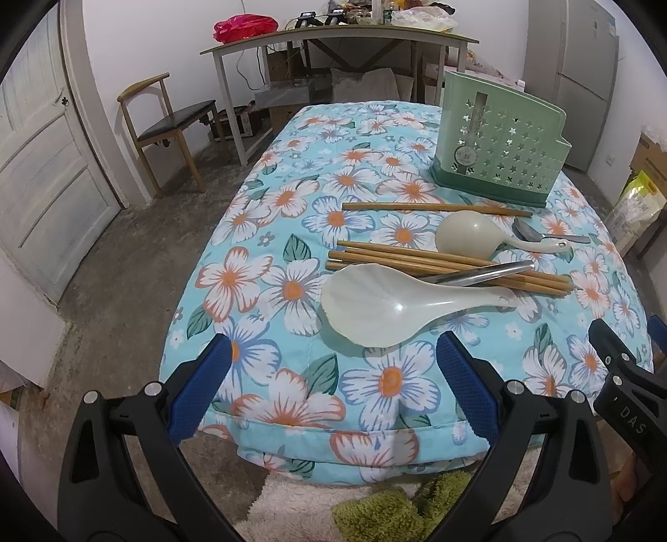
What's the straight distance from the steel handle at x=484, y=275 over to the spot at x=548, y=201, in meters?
0.249 meters
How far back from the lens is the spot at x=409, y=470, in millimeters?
121 millimeters
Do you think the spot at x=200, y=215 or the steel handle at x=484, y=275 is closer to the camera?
the steel handle at x=484, y=275
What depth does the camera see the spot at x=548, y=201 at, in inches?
10.9 inches
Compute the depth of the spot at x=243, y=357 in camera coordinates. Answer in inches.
6.7 inches
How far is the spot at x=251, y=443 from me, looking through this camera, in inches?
5.5 inches
